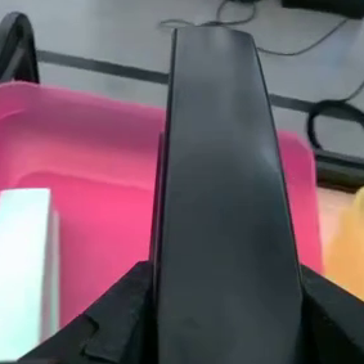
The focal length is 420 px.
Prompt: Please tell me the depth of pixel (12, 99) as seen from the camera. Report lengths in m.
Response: Approximately 0.241 m.

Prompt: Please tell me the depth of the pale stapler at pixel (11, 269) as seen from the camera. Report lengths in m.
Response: Approximately 0.186 m.

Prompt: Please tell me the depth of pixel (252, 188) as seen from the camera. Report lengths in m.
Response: Approximately 0.100 m.

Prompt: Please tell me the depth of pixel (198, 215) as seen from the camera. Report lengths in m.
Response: Approximately 0.093 m.

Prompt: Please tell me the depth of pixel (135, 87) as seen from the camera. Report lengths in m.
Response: Approximately 1.627 m.

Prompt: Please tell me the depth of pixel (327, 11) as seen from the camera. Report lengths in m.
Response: Approximately 2.199 m.

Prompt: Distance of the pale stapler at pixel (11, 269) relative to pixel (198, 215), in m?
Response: It's about 0.128 m.

